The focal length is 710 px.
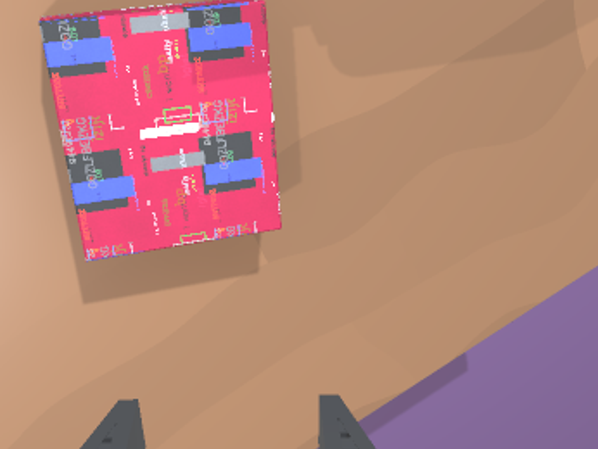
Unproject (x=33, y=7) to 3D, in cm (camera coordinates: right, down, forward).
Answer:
(-10.2, -8.3, 27.5)

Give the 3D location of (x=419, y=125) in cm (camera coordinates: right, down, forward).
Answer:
(5.6, -4.6, 33.9)

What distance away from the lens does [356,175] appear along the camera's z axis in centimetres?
33.8

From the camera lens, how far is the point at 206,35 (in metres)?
0.265

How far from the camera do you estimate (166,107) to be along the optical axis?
268 mm

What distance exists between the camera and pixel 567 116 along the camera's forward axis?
0.362 m

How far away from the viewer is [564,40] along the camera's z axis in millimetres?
348

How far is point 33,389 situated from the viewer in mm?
324

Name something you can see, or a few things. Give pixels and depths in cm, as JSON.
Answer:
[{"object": "box", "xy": [166, 123], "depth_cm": 27.0}]

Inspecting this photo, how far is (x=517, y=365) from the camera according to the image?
4.700ft

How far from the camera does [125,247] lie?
11.06 inches
